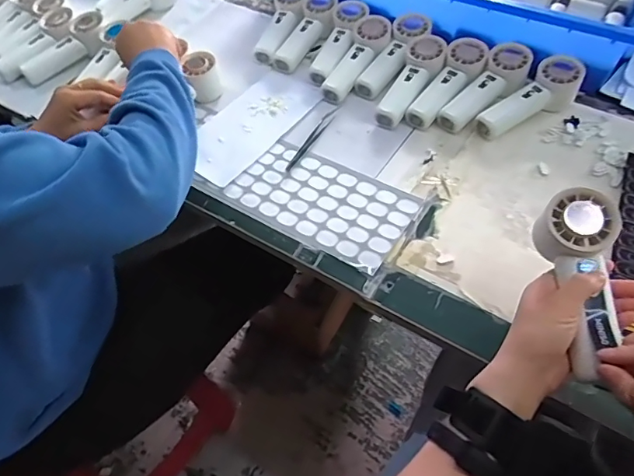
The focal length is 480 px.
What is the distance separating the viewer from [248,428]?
116.9 centimetres

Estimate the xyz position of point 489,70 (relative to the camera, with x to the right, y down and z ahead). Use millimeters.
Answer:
(258, -250, 718)

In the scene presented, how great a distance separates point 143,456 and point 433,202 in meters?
0.958

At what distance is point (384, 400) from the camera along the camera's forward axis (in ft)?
4.121

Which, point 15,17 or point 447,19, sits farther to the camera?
point 15,17

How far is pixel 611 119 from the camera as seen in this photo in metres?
0.736

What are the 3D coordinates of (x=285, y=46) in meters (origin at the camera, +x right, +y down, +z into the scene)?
(-0.051, -0.308, 0.773)

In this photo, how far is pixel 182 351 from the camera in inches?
40.82

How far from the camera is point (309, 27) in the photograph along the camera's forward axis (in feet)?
2.610

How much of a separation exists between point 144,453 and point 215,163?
83.2cm

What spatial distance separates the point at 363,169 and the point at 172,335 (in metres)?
0.601

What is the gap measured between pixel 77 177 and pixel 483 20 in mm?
660

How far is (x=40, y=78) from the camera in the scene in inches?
31.11

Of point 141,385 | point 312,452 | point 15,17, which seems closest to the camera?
point 15,17

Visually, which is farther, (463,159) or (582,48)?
(582,48)

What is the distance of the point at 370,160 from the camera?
66.3 centimetres

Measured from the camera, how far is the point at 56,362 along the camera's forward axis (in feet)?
1.855

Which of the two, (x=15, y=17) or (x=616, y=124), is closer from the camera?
(x=616, y=124)

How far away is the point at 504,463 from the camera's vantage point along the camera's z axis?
37.7 cm

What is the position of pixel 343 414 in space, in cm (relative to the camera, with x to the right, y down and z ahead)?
(6.8, 44.6, 122.3)

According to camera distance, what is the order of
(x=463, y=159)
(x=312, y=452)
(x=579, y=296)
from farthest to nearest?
(x=312, y=452) → (x=463, y=159) → (x=579, y=296)

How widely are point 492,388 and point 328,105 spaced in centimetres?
47.7

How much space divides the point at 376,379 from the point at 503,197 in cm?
79.7
